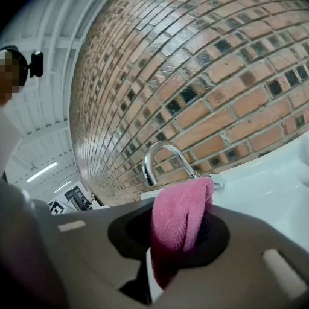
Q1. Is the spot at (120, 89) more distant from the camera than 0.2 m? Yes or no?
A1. yes

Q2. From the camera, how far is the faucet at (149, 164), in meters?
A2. Looks like 0.193 m.

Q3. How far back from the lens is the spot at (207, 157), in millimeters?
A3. Estimated at 288 mm.

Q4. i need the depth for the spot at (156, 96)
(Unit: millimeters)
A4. It's 306 mm away.

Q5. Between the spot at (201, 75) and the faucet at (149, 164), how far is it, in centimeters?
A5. Looks like 28.8 cm.

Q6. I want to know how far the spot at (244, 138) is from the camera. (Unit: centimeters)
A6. Estimated at 19.2 cm.

